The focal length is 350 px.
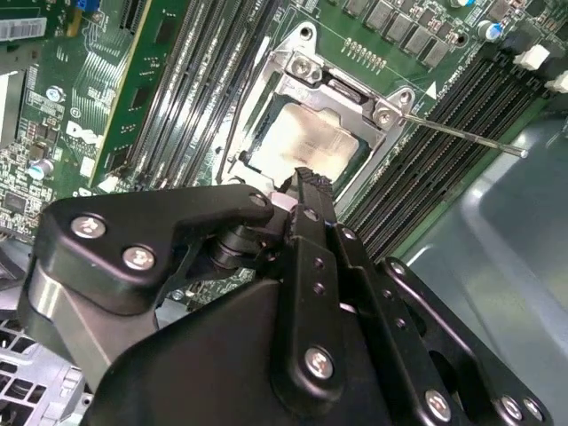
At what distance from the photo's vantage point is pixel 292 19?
15.2 centimetres

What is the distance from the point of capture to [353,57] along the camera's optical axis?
16.0 cm

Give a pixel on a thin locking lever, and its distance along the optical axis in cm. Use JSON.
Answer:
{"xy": [461, 135], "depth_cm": 17.4}

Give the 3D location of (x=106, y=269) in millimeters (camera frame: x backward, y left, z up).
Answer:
(-63, 31, -10)

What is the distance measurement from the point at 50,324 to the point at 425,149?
0.569 ft

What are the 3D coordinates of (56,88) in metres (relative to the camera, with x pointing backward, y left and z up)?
(-0.168, 0.109, 0.060)

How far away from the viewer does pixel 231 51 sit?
6.23 inches

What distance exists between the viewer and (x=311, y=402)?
5.7 centimetres

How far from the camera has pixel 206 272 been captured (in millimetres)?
104

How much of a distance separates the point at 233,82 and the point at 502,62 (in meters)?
0.117

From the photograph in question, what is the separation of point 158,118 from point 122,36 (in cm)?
3.8

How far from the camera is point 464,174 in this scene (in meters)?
0.188

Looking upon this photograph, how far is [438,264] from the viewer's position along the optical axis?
0.635ft

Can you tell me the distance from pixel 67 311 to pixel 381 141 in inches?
6.00

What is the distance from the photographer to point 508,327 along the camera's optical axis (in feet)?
0.469

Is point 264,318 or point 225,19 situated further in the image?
point 225,19

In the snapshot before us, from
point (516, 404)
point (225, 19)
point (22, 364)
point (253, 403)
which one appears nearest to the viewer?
point (253, 403)

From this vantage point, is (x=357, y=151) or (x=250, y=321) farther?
(x=357, y=151)
